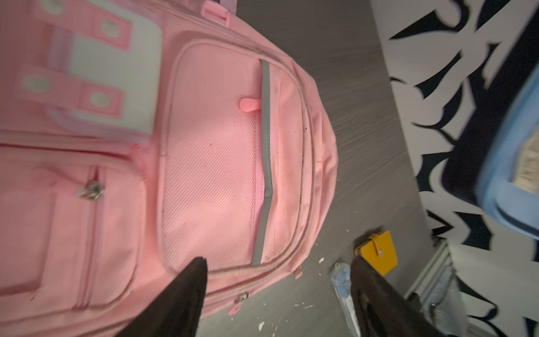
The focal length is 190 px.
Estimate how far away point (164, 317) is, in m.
0.06
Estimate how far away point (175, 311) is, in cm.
6.9
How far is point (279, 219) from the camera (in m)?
0.22
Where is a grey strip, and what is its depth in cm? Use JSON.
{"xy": [266, 157], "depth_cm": 21.8}
